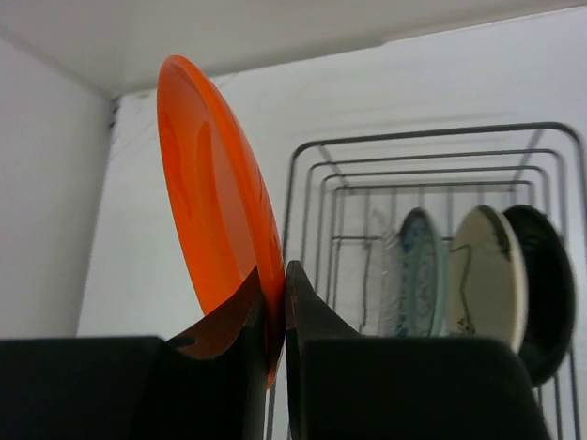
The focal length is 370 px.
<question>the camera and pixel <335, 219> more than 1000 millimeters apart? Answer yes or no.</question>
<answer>no</answer>
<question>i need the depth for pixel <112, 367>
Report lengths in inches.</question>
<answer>It's 1.3 inches away.</answer>
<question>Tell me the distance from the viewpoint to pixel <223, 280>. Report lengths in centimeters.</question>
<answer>Somewhere near 21.9 centimeters.</answer>
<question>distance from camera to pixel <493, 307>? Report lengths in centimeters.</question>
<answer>Approximately 28.5 centimeters.</answer>
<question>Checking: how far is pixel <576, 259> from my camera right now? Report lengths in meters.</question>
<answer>Approximately 0.365 meters.</answer>
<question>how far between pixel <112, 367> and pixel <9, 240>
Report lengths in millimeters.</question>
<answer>About 667 millimeters, straight-line.</answer>
